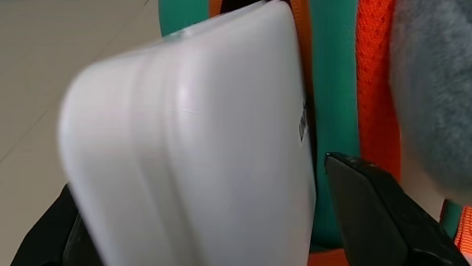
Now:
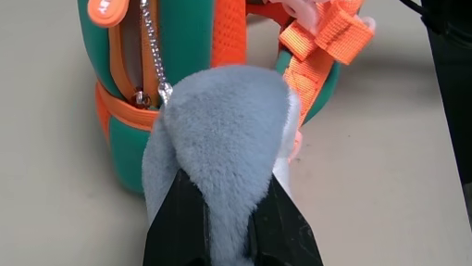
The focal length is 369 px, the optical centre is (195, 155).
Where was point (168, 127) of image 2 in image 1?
moved
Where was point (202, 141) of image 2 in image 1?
moved
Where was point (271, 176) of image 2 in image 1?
on the gripper
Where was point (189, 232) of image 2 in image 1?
on the gripper
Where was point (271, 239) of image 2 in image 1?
on the gripper
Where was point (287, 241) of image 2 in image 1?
on the gripper
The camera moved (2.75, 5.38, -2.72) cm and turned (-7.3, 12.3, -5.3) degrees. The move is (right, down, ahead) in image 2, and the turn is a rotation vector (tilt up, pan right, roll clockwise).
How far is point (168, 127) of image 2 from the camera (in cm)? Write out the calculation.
Match in image 1: it moved, so can't triangulate
Depth by eye ~ 12.4 cm
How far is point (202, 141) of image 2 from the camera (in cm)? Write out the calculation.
Match in image 1: it moved, so can't triangulate
Depth by eye ~ 11.2 cm
